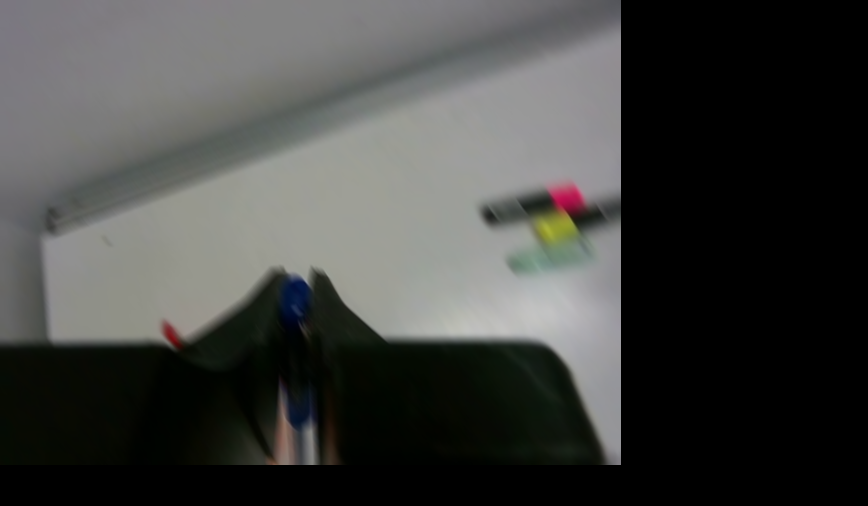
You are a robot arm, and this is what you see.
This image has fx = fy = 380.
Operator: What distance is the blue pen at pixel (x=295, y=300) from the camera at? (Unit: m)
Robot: 0.115 m.
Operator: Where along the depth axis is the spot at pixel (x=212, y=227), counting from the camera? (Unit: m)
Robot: Roughly 0.479 m from the viewpoint.
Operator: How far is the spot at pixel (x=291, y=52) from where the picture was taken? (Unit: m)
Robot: I'd say 0.466 m.
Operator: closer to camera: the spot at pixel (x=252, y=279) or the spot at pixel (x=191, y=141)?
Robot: The nearer one is the spot at pixel (x=252, y=279).
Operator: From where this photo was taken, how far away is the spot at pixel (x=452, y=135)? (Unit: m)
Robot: Maybe 0.487 m.
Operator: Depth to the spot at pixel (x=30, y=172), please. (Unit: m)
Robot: Looks like 0.492 m.
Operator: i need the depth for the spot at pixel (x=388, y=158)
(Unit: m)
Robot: Somewhere near 0.486 m.
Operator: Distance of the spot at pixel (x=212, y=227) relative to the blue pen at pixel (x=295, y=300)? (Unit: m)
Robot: roughly 0.385 m
